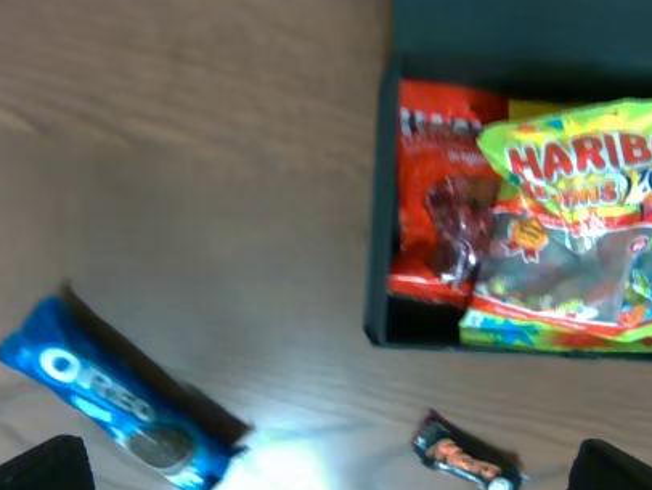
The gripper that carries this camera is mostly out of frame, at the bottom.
quick check: the Haribo bag at (598,163) left or right of the tool tip right
Looking at the gripper, is the lid at (647,31) off to its left or its right? right
Is the Oreo packet at (52,349) leftward or rightward of the gripper? left
